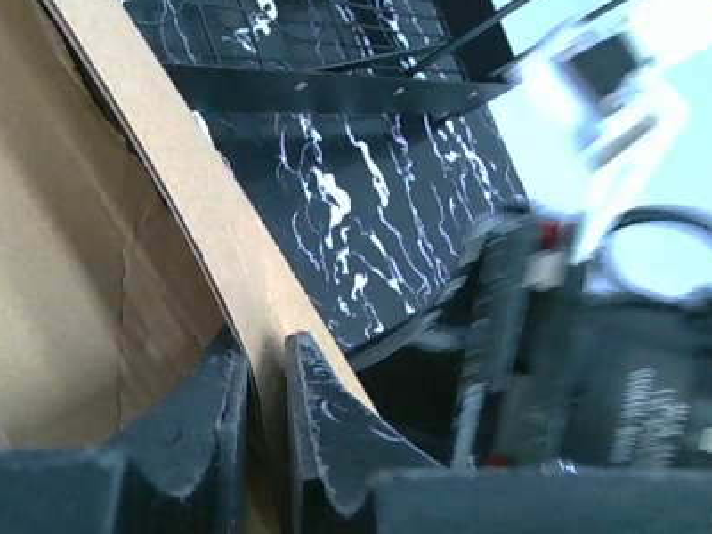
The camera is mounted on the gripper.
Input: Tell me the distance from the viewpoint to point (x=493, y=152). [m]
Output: Roughly 0.653 m from the viewpoint.
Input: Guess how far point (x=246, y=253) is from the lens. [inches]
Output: Close to 5.4 in.
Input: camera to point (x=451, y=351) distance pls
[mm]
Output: Maybe 211 mm.
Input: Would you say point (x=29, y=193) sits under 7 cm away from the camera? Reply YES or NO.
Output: NO
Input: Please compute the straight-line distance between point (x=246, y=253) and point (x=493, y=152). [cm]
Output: Close to 54.7 cm.
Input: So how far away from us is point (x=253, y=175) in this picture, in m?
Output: Its depth is about 0.431 m.
